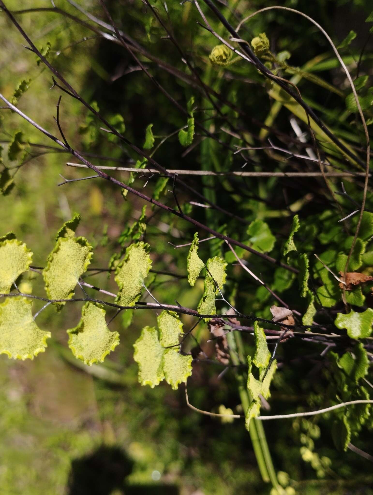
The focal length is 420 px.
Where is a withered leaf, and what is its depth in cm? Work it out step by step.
Position in the image: (220, 341)
Edges: (214, 319), (226, 365)
Size in the image = √((226 - 214)² + (365 - 319)²) = 48 px
True size ≈ 1.8 cm
Distance from the camera = focal length × true size / size in the image = 420 × 1.8 / 48 = 15.8 cm
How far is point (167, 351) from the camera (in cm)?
12.3
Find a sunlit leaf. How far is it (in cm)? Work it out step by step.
Position in the image: (66, 267)
Edges: (54, 303), (78, 237)
Size in the image = √((78 - 54)² + (303 - 237)²) = 70 px
True size ≈ 1.9 cm
Distance from the camera = focal length × true size / size in the image = 420 × 1.9 / 70 = 11.4 cm
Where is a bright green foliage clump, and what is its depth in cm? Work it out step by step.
Position in the image: (260, 374)
Edges: (247, 430), (256, 321)
Size in the image = √((256 - 247)² + (430 - 321)²) = 109 px
True size ≈ 3.0 cm
Distance from the camera = focal length × true size / size in the image = 420 × 3.0 / 109 = 11.6 cm
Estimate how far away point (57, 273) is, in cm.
11.1
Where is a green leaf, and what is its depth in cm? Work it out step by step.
Position in the image: (162, 355)
Edges: (162, 312), (162, 379)
Size in the image = 379 - 312 = 67 px
True size ≈ 1.9 cm
Distance from the camera = focal length × true size / size in the image = 420 × 1.9 / 67 = 11.9 cm
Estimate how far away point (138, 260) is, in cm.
12.0
